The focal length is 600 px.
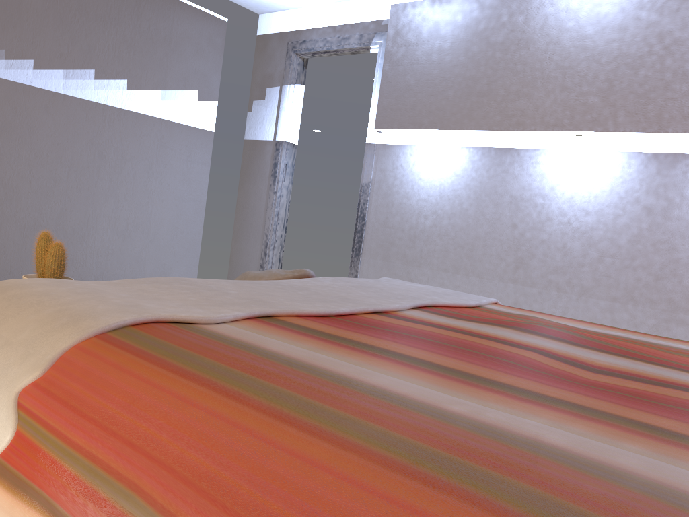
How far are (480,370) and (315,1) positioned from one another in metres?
4.19

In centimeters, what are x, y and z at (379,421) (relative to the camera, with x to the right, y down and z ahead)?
(4, 20, 75)

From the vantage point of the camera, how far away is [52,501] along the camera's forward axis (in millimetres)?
820

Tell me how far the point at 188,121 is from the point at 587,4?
2.96 meters

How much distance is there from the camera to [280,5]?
4.83m

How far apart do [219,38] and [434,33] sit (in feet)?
6.31

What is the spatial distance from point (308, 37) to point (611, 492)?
4.64 metres

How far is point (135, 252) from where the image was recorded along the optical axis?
4512mm

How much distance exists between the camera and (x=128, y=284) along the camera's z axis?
4.88ft

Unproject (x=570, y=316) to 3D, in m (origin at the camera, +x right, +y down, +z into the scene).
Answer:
(1.30, 0.33, 3.44)

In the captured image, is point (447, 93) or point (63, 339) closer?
point (63, 339)

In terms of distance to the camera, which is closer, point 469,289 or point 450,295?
point 450,295

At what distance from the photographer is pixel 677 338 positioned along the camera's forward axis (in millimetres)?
3100

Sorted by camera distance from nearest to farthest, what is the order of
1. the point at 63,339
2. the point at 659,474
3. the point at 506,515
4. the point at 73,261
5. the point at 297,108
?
the point at 506,515
the point at 659,474
the point at 63,339
the point at 73,261
the point at 297,108

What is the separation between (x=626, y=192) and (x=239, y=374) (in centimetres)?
299

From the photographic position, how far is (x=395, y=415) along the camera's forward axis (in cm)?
77

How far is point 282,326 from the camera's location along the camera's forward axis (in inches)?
50.0

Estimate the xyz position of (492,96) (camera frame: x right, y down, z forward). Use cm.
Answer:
(88, -96, 354)

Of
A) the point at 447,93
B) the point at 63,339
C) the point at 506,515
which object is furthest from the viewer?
the point at 447,93

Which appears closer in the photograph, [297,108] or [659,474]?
[659,474]

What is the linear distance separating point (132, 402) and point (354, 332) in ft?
1.79

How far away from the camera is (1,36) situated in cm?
359

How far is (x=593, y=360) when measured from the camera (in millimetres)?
1377
